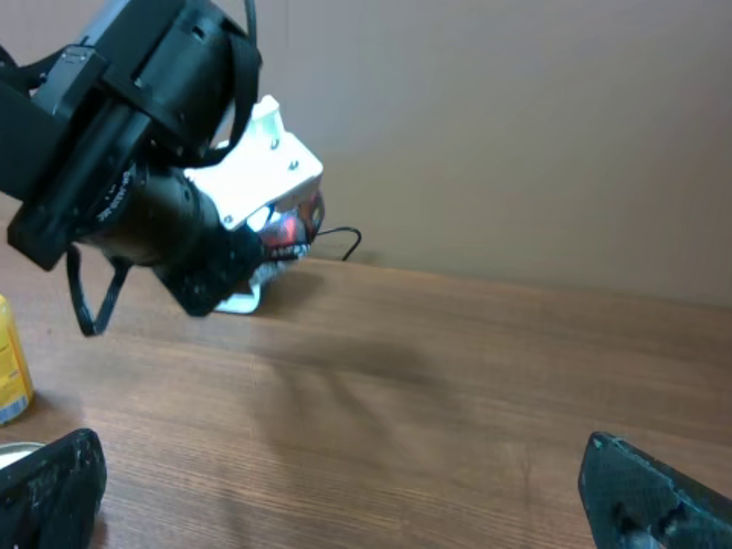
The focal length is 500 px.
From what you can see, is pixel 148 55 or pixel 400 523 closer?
pixel 148 55

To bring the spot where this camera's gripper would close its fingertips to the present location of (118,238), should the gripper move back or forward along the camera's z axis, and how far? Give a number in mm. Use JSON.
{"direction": "forward", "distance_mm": 126}

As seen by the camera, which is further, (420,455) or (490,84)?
(490,84)

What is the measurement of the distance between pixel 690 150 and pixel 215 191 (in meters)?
0.515

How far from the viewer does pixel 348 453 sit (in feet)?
1.146

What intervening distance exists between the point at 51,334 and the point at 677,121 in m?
0.678

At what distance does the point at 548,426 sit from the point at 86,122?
0.368 meters

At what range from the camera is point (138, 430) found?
35.4 centimetres

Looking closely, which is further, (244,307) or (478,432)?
(244,307)

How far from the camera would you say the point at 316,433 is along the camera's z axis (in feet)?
1.195

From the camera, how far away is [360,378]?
43.0 cm

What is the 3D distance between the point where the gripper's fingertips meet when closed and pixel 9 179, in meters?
0.170

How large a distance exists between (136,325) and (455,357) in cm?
31.5

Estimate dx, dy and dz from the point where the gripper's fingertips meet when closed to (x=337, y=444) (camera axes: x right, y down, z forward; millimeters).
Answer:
(-16, 88, 262)

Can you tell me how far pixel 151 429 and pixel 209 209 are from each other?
179mm

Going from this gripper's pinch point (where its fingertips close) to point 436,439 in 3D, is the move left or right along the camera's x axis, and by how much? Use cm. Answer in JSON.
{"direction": "right", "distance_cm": 5.7}

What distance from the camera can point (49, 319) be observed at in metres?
0.484

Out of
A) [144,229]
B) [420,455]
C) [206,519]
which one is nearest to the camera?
[144,229]

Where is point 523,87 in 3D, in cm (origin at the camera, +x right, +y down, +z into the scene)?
(17.3, -20.5, 54.9)

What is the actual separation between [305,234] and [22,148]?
0.877ft

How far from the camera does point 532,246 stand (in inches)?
24.48

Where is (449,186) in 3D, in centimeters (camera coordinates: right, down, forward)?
(10.1, -10.7, 60.8)

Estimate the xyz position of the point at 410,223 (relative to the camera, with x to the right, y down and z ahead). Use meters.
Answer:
(0.057, -0.065, 0.635)

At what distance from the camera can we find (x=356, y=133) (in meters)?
0.600

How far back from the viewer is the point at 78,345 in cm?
44.6

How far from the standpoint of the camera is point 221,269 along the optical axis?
303 millimetres

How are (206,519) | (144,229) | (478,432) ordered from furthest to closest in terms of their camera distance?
(478,432)
(206,519)
(144,229)
